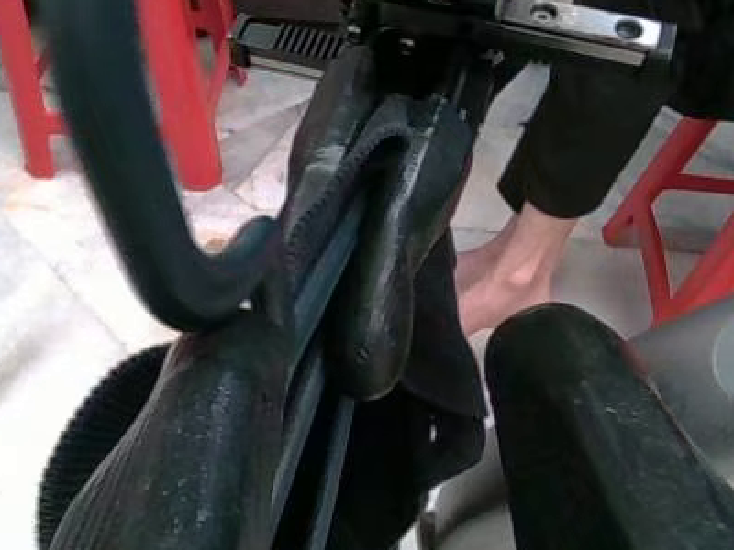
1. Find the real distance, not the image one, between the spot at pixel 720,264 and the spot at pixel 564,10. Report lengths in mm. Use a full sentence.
The direct distance between the spot at pixel 720,264 and the spot at pixel 564,10 works out to 828 millimetres.
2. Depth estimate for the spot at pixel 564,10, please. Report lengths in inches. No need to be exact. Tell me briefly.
The spot at pixel 564,10 sits 7 inches from the camera.
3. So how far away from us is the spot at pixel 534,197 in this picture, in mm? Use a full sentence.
Measured from the camera, the spot at pixel 534,197 is 887 millimetres away.
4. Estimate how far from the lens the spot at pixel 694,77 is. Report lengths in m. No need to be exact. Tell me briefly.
The spot at pixel 694,77 sits 0.77 metres from the camera.
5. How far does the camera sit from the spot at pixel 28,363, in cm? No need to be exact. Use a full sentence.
The distance from the camera to the spot at pixel 28,363 is 101 centimetres.
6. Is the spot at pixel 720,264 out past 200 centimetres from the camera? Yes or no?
No.
